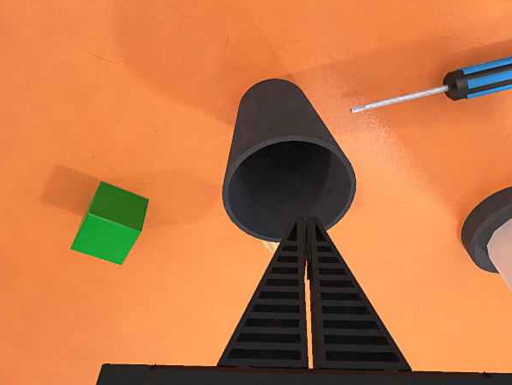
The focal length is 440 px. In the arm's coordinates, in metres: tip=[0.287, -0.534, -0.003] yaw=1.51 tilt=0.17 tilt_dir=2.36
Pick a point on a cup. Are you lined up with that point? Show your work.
Cup: pixel (284, 166)
Where the gripper would land: (284, 136)
Gap right in the image: about 0.008 m
Gap up in the image: about -0.061 m
Image right, in the arm's axes = (cos(yaw), sin(yaw)) = (cos(1.51), sin(1.51)) = (0.061, 0.998)
Image up, in the arm's axes = (-sin(yaw), cos(yaw)) = (-0.998, 0.061)
Move = gap right * image right + gap up * image up = 0.008 * (0.061, 0.998) + (-0.061) * (-0.998, 0.061) = (0.061, 0.004) m
New position = tip + move = (0.287, -0.534) + (0.061, 0.004) = (0.348, -0.530) m
Length of the move = sqrt(0.061^2 + 0.004^2) = 0.061 m
Lined up (within 0.02 m)? 0.061 >= 0.02, so no
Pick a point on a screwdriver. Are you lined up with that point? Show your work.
Screwdriver: pixel (475, 80)
Where the gripper would land: (284, 136)
Gap right in the image: about 0.135 m
Gap up in the image: about -0.007 m, after correcting for the viewing angle (in raw pixels, the point is above the landing spot)
Image right, in the arm's axes = (cos(yaw), sin(yaw)) = (cos(1.51), sin(1.51)) = (0.061, 0.998)
Image up, in the arm's axes = (-sin(yaw), cos(yaw)) = (-0.998, 0.061)
Move = gap right * image right + gap up * image up = 0.135 * (0.061, 0.998) + (-0.007) * (-0.998, 0.061) = (0.015, 0.134) m
New position = tip + move = (0.287, -0.534) + (0.015, 0.134) = (0.302, -0.400) m
Length of the move = sqrt(0.015^2 + 0.134^2) = 0.135 m
Lined up (within 0.02 m)? 0.135 >= 0.02, so no
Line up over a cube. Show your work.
Cube: pixel (110, 224)
Where the gripper would land: (284, 136)
Gap right in the image: about -0.111 m
Gap up in the image: about -0.099 m
Image right, in the arm's axes = (cos(yaw), sin(yaw)) = (cos(1.51), sin(1.51)) = (0.061, 0.998)
Image up, in the arm's axes = (-sin(yaw), cos(yaw)) = (-0.998, 0.061)
Move = gap right * image right + gap up * image up = -0.111 * (0.061, 0.998) + (-0.099) * (-0.998, 0.061) = (0.092, -0.117) m
New position = tip + move = (0.287, -0.534) + (0.092, -0.117) = (0.379, -0.651) m
Length of the move = sqrt(0.092^2 + (-0.117)^2) = 0.149 m
Lined up already (within 0.02 m)? 0.149 >= 0.02, so no
